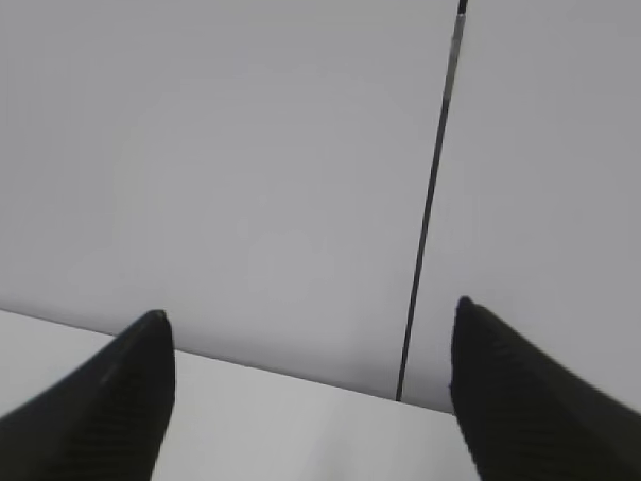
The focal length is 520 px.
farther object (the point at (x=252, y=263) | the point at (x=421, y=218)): the point at (x=252, y=263)
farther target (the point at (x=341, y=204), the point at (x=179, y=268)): the point at (x=179, y=268)
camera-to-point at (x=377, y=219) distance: 330 millimeters
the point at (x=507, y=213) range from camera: 304 millimeters
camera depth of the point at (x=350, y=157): 310 millimeters
